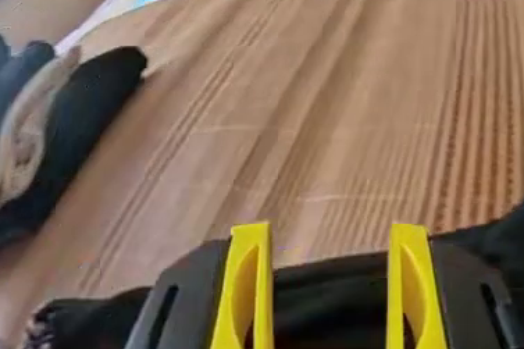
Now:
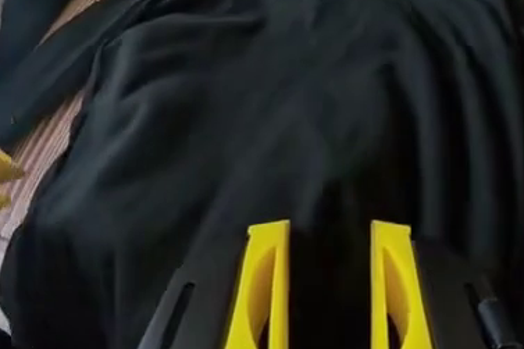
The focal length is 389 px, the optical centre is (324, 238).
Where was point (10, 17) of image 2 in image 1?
[51, 144]
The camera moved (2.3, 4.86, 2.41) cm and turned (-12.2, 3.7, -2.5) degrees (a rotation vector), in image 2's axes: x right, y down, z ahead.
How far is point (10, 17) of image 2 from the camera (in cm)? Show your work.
Match in image 1: (51, 144)
Lens distortion: too large to triangulate
Depth: about 36.2 cm
